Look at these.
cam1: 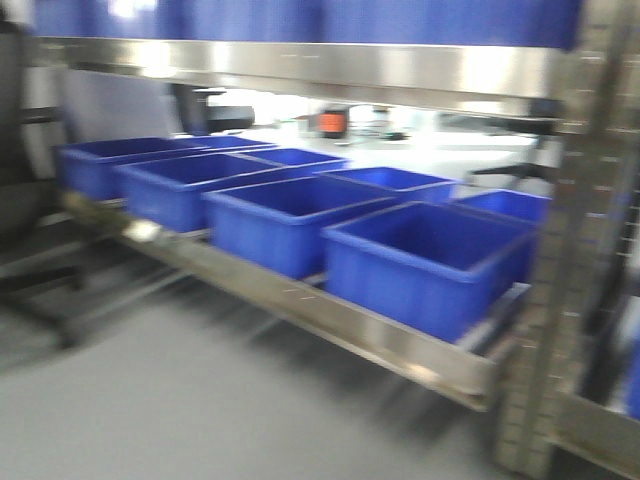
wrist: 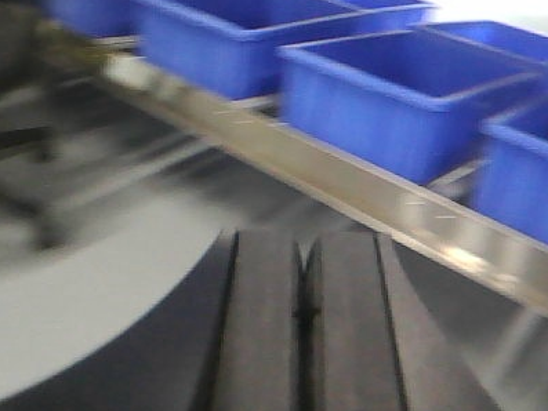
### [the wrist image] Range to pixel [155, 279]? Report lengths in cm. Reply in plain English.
It's roughly 164.0 centimetres from the lens.

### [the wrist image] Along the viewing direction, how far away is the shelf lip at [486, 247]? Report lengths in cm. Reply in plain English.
About 109.1 centimetres from the camera.

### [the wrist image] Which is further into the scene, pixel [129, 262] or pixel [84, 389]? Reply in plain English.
Pixel [129, 262] lies farther out.

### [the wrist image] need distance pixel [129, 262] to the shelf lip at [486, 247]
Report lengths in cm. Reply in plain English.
approx 91.0 centimetres

